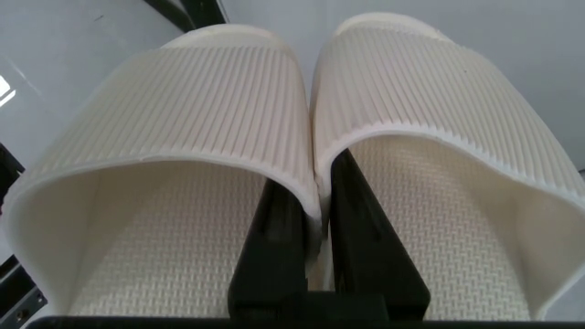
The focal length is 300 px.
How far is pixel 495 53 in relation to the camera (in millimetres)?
378

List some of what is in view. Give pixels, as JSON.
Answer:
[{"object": "straps", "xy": [202, 119]}]
